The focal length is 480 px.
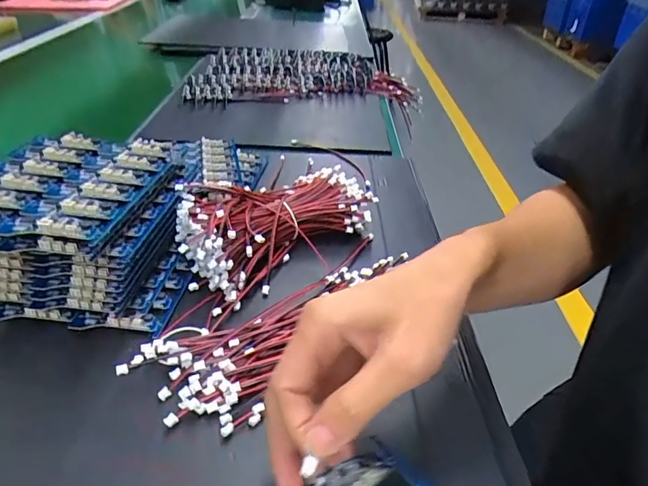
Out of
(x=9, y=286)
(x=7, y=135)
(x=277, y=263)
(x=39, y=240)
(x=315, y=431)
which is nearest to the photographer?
(x=315, y=431)

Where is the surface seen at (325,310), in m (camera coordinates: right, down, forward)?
(0.001, 0.033, 0.236)

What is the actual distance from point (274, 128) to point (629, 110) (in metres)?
0.59

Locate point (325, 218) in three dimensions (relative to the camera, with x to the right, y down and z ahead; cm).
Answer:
(0.2, -2.4, 47.5)

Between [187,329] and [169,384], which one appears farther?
[187,329]

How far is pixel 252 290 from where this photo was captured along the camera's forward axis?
413 mm

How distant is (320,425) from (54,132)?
1359 mm

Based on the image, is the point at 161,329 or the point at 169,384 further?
the point at 161,329

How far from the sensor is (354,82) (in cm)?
89.4

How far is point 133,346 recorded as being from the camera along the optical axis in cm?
35.4

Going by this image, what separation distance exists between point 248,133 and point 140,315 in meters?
0.48

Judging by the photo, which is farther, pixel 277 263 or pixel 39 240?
pixel 277 263

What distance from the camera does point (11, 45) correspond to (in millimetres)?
1229

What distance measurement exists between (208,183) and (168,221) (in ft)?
0.42

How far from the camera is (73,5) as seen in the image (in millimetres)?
1501

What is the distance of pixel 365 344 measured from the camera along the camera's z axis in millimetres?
233

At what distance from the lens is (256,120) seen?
0.81 m

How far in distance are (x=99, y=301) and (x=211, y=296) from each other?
8.9cm

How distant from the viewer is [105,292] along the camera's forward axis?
35.1cm

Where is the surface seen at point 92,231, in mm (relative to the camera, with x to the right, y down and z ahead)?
(-155, -7, 318)

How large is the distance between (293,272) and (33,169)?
9.06 inches

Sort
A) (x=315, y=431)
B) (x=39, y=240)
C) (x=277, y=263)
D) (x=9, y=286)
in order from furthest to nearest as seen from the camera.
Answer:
1. (x=277, y=263)
2. (x=9, y=286)
3. (x=39, y=240)
4. (x=315, y=431)

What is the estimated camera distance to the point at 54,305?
35.9 centimetres
